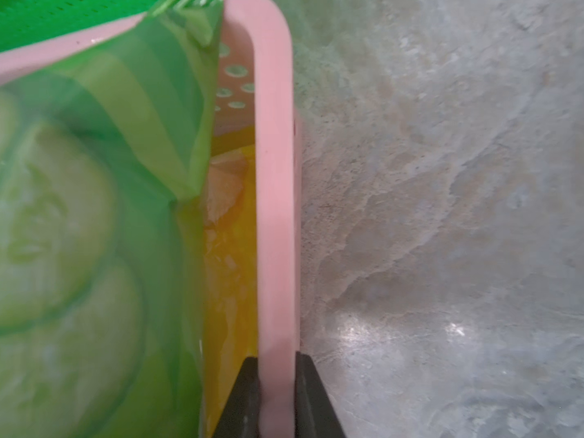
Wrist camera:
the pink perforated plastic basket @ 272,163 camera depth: 7.6 centimeters
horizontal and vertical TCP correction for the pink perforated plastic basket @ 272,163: 0.2 centimeters left, 6.5 centimeters up
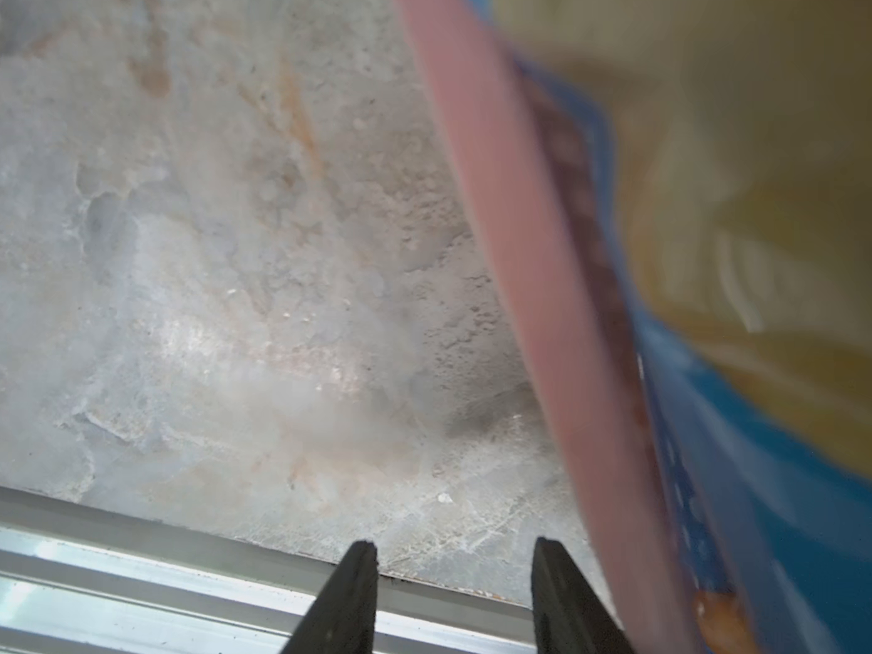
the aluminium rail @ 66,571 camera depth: 15.0 centimeters
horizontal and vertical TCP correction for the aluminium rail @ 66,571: 14.0 centimeters left, 5.5 centimeters down
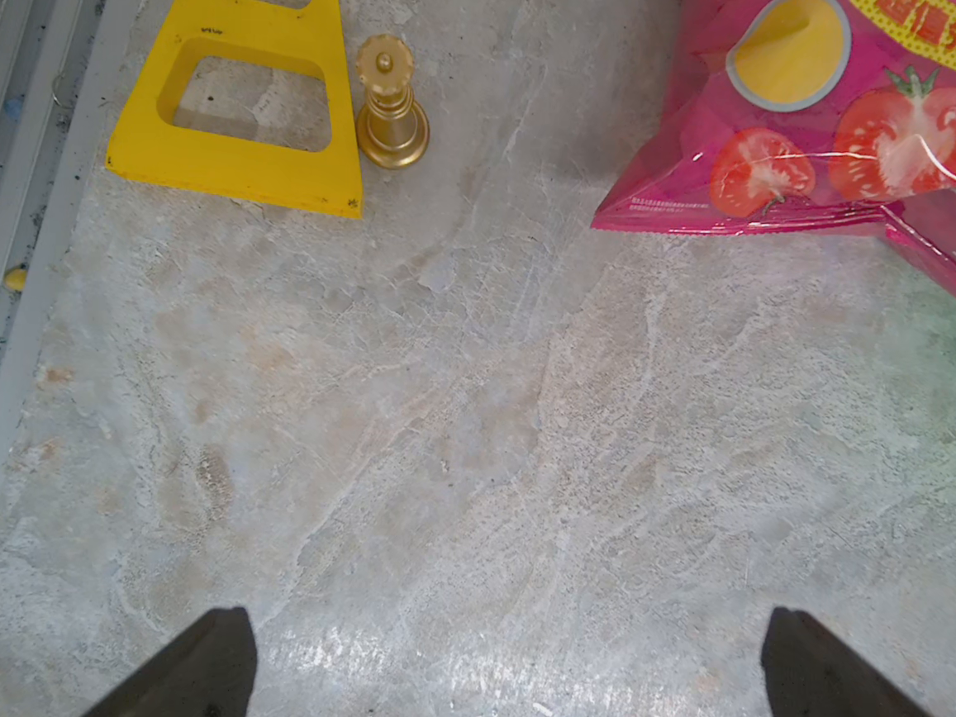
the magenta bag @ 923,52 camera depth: 18.8 centimeters
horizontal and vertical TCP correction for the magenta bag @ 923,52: 14.0 centimeters right, 7.7 centimeters up
